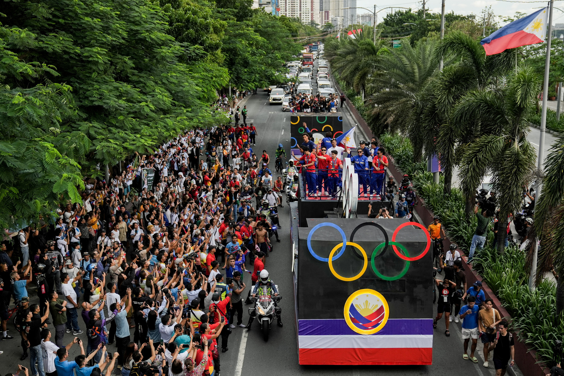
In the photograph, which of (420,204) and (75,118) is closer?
(75,118)

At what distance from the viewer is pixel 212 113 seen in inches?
1006

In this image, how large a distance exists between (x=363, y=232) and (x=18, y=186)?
6666 millimetres

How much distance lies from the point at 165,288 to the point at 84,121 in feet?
23.5

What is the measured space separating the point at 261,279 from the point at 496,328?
4.98 m

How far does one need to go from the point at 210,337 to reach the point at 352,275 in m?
2.92

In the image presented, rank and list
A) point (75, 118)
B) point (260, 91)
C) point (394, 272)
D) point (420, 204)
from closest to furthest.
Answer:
point (394, 272)
point (75, 118)
point (420, 204)
point (260, 91)

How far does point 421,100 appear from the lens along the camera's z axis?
21.0 m

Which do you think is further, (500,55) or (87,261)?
(500,55)

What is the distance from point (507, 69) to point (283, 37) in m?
51.8

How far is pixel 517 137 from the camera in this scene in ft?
46.5

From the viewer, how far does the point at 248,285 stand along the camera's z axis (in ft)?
50.9

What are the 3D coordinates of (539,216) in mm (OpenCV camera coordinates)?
(5189, 567, 10758)

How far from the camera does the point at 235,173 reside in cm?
2142

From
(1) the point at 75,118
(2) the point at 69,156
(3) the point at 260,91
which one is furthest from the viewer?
(3) the point at 260,91

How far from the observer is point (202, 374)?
911 cm

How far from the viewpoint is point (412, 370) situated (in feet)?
36.0

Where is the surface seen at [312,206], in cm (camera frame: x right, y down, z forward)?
(89, 56, 1579)

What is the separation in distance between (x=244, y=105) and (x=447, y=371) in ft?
148

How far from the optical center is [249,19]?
5356cm

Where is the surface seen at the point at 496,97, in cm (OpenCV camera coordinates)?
(623, -264, 1552)

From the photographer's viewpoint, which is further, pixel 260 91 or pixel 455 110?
pixel 260 91

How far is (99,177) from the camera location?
795 inches
